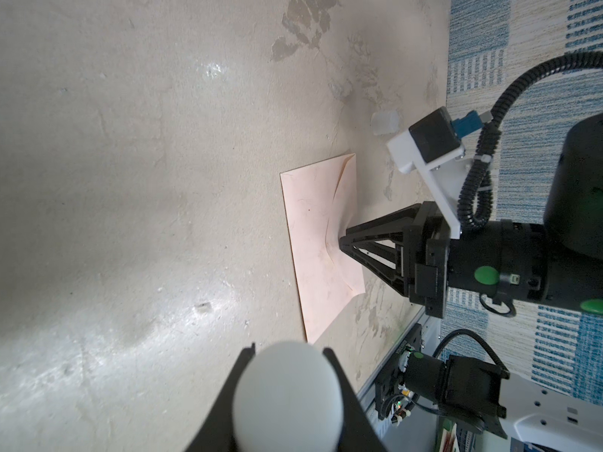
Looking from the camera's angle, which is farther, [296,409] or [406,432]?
[406,432]

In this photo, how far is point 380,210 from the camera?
0.360 metres

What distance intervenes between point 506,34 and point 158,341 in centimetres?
79.2

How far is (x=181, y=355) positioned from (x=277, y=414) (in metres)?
0.129

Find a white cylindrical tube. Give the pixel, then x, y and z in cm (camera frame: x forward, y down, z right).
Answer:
(287, 394), at (5.7, 3.5, -0.3)

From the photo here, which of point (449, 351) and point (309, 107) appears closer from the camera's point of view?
point (309, 107)

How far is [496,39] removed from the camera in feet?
1.847

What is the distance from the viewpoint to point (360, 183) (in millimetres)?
311

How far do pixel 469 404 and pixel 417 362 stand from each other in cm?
8.4

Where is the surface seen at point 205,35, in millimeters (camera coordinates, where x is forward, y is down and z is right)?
(148, -109, -58)

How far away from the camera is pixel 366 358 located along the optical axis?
0.369 metres

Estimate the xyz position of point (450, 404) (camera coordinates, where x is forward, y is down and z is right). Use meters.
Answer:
(0.378, 0.235, 0.209)

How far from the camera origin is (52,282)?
10.7 centimetres

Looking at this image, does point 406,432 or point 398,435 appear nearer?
point 398,435

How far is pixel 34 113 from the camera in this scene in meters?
0.097

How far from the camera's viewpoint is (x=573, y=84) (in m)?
0.505

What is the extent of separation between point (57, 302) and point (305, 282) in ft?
0.579

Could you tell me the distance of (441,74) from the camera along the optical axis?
21.14 inches
